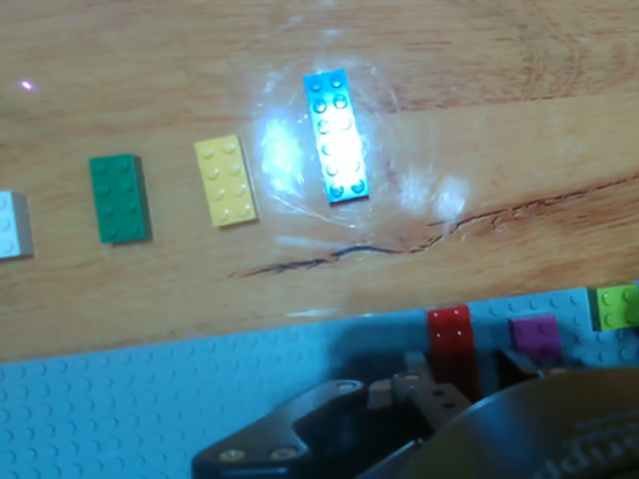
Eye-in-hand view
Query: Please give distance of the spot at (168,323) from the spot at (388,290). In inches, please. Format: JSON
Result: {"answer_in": 3.4}
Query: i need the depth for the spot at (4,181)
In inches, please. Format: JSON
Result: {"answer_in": 9.6}
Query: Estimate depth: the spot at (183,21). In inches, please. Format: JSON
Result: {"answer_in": 9.4}
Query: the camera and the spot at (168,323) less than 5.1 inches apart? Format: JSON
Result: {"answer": false}
